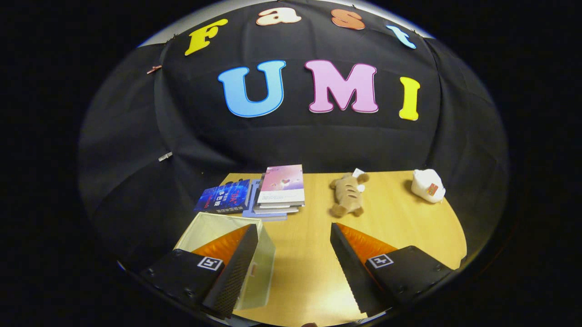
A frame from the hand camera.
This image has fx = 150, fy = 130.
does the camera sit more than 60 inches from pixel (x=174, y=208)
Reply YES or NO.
NO.

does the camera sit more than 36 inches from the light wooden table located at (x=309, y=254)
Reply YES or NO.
NO.

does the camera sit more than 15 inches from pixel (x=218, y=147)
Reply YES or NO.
YES.

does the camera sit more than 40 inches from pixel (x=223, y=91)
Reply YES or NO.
NO.

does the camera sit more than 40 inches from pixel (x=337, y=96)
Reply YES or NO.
NO.

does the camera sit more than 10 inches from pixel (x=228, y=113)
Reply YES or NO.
YES.

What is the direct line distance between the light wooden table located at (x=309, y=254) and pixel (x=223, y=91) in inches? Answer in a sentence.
Measured in 3D, the distance from the light wooden table located at (x=309, y=254) to pixel (x=223, y=91) is 33.8 inches.

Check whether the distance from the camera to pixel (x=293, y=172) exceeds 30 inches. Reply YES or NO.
NO.

